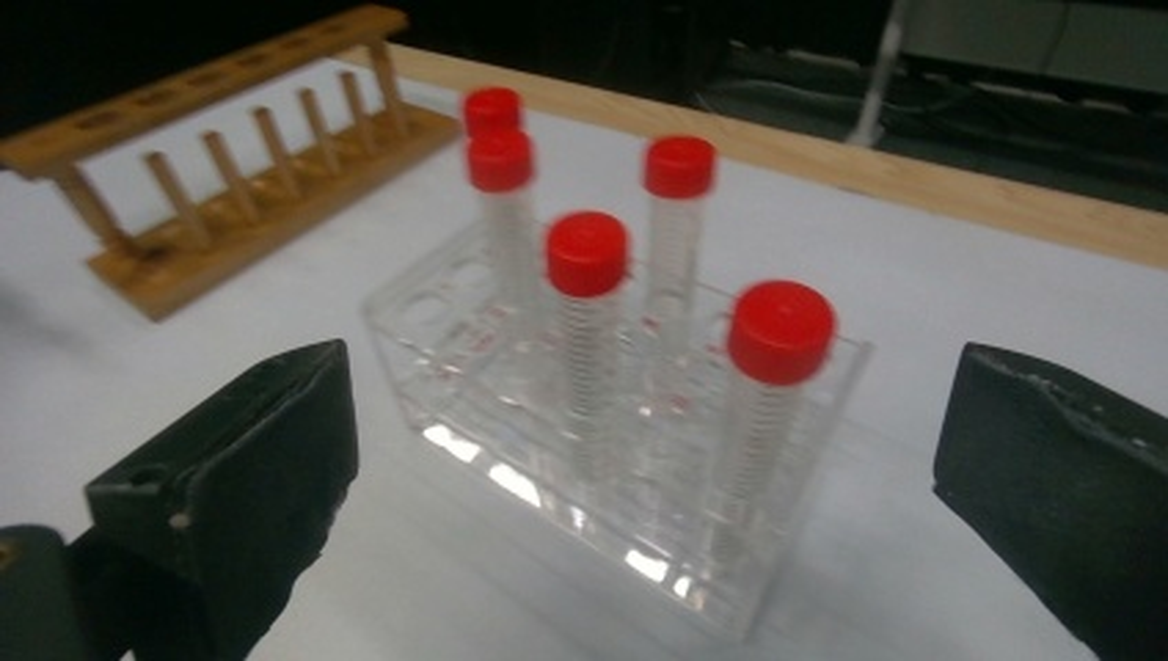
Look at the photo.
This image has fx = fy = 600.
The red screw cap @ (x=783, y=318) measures 0.020 metres across.
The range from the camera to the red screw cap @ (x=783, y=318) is 0.124 metres.
